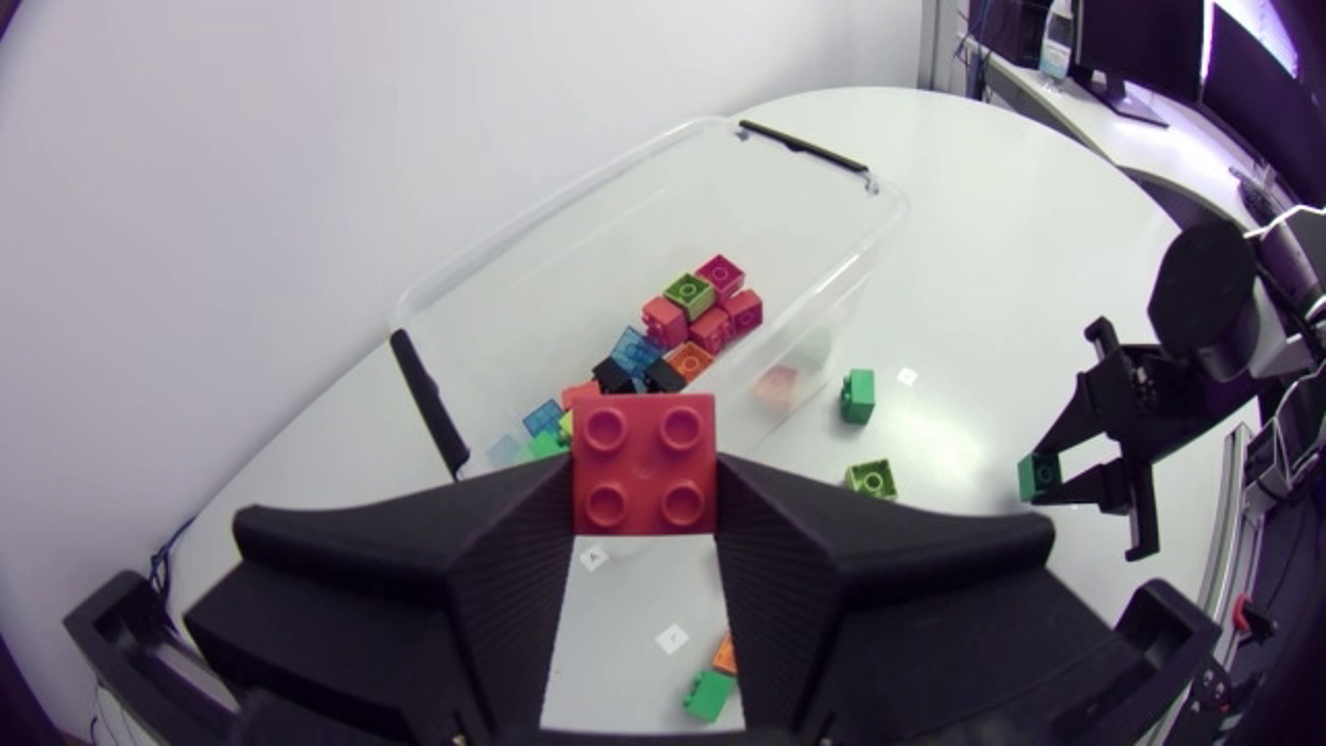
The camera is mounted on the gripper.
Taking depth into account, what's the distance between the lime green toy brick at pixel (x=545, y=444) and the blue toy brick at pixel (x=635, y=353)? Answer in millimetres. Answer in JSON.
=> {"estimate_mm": 105}
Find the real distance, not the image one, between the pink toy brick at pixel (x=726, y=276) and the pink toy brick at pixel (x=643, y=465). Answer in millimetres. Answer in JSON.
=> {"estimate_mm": 317}
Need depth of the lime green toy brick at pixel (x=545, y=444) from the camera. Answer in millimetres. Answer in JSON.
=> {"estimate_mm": 344}
